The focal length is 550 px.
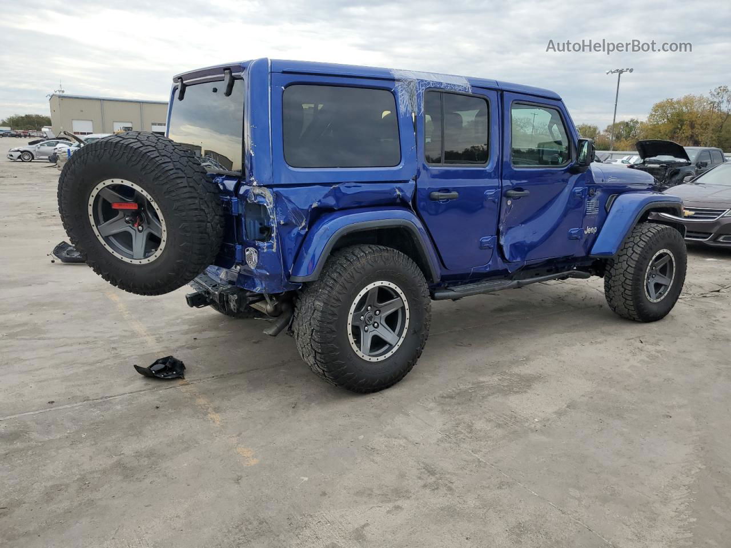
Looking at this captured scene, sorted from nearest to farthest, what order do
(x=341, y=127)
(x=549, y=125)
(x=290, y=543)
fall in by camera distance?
(x=290, y=543) < (x=341, y=127) < (x=549, y=125)

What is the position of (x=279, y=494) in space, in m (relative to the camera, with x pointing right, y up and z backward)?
(-0.41, -1.05, -2.63)

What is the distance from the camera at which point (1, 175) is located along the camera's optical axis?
22219 mm

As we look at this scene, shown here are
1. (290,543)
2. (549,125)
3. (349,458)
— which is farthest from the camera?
(549,125)

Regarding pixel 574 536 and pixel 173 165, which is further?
pixel 173 165

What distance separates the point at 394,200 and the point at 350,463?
1.71m

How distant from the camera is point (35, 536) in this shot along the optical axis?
232 cm

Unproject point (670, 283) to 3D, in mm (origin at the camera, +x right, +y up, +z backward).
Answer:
(2959, -92, -5367)

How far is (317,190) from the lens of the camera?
3318 millimetres

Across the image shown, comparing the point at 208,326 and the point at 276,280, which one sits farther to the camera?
the point at 208,326

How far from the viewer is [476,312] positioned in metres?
5.66

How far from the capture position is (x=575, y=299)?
6.20 meters

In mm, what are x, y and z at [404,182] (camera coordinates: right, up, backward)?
(264, 614, -3725)

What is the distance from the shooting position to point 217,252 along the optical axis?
3318mm

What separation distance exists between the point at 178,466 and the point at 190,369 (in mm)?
1321

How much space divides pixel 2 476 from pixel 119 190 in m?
1.63

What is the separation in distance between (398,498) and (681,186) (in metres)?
9.61

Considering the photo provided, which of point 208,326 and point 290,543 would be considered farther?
point 208,326

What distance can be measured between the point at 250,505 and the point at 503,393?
1933 mm

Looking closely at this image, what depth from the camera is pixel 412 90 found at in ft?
12.4

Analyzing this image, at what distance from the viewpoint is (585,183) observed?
4910 mm

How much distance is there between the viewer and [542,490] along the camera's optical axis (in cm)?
268

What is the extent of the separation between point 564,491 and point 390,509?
0.87 m
